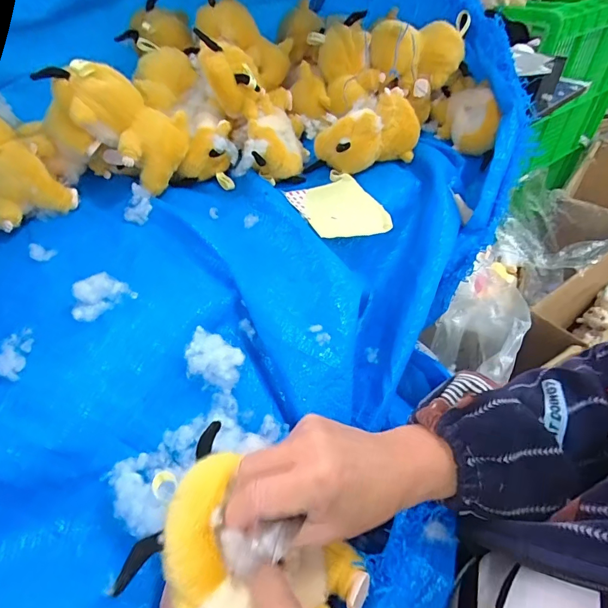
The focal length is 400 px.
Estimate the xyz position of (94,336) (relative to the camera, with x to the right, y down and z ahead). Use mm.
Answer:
(-177, 27, 340)

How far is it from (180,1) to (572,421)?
0.687 metres

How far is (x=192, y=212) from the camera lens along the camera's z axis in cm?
45.5

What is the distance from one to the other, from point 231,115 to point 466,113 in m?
0.344

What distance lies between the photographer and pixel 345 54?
0.579m

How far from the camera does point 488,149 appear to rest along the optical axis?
1.953 ft

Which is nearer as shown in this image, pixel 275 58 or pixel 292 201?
pixel 292 201

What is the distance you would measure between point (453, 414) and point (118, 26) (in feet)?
2.188

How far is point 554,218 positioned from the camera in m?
0.979

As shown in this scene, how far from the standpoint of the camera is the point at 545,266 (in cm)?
84.8

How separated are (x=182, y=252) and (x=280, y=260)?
105 mm

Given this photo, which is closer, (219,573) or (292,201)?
(219,573)

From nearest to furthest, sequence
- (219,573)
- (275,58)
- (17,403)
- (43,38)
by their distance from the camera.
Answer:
(219,573), (17,403), (43,38), (275,58)

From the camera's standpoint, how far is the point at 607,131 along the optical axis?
4.668 feet

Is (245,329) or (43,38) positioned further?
(43,38)

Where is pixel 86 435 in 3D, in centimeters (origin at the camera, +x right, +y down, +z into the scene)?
(-16.4, 9.9, 30.3)

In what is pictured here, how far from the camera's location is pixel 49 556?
10.93 inches

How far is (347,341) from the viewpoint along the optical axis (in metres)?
0.372

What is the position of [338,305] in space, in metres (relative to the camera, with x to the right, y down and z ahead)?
(0.033, 0.001, 0.386)

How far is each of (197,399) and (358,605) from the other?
0.192m

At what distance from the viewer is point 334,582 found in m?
0.279

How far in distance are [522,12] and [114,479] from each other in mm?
1129

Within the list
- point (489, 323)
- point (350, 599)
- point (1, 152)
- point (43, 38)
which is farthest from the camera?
point (489, 323)
